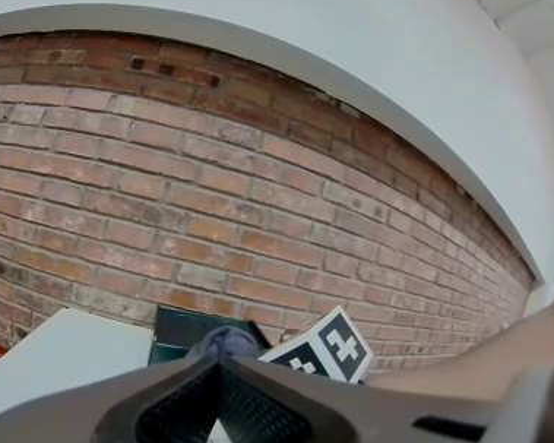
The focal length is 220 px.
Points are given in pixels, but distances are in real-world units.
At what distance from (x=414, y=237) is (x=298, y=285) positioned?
45.5 centimetres

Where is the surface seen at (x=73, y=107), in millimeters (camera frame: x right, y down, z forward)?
(-458, -296, 358)

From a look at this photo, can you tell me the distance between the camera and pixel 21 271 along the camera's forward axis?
1.002ft

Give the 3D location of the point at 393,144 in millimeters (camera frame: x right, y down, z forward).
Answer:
(373, -243, 684)

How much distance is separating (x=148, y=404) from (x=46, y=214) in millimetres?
578

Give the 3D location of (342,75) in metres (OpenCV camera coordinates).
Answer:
(0.157, -0.321, 0.461)

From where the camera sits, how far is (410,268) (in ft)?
2.407

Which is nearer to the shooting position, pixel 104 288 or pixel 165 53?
pixel 104 288

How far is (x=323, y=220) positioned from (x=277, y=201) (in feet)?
0.457

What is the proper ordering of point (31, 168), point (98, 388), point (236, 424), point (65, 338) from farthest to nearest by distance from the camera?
point (31, 168) → point (65, 338) → point (236, 424) → point (98, 388)

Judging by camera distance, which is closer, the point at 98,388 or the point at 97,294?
the point at 98,388

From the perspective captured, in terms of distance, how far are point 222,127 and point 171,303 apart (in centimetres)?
43.6

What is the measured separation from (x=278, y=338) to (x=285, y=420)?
1.844 feet

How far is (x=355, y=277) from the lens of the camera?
2.110 ft

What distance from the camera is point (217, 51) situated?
0.481m

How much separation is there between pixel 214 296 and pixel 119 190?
13.21 inches

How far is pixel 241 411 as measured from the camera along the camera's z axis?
0.243 feet

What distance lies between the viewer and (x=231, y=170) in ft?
1.649

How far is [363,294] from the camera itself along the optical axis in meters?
0.658

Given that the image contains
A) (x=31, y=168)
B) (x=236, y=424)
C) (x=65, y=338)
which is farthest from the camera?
(x=31, y=168)

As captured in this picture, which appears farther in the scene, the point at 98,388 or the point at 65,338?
the point at 65,338

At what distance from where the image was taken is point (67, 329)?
11.37 inches

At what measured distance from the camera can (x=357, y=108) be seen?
24.76 inches
